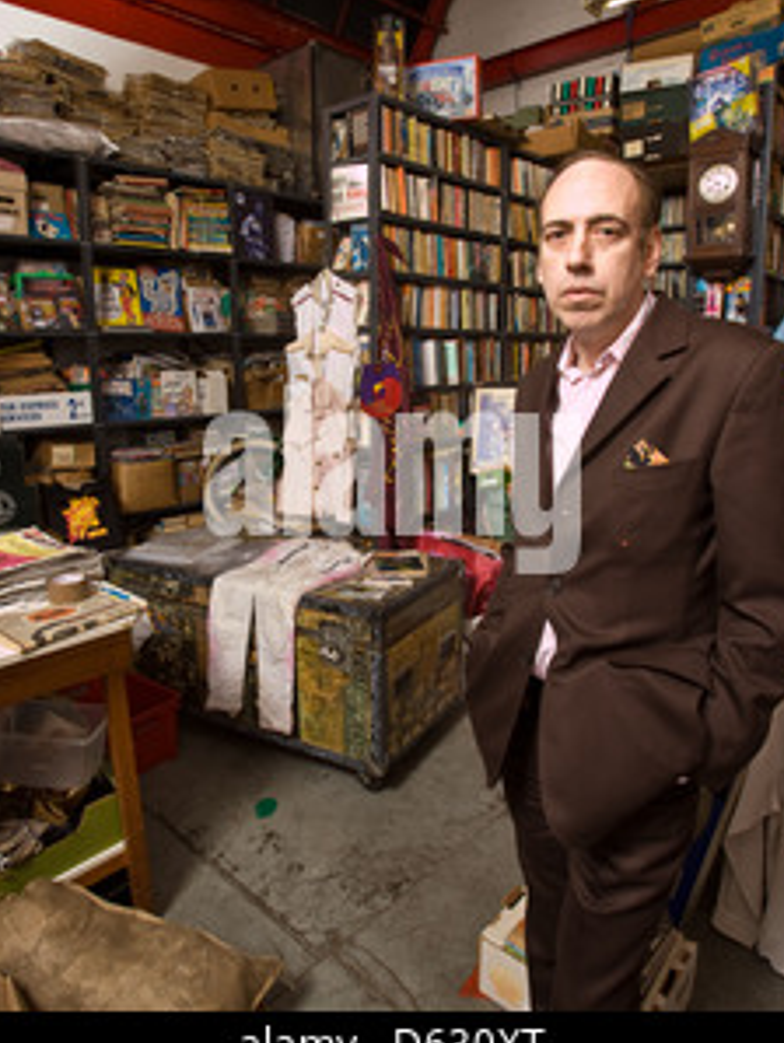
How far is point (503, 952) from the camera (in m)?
1.440
